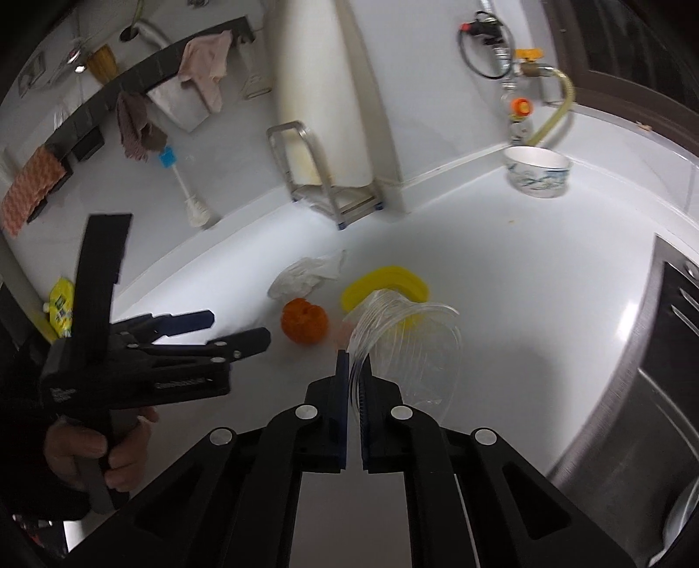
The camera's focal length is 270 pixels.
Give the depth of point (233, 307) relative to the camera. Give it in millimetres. 323 mm
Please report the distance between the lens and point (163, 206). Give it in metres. 0.410 m
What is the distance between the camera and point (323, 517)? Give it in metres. 0.133 m
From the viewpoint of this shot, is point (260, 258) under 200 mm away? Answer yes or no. no
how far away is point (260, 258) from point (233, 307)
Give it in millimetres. 101 mm
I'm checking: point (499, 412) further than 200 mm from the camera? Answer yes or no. no
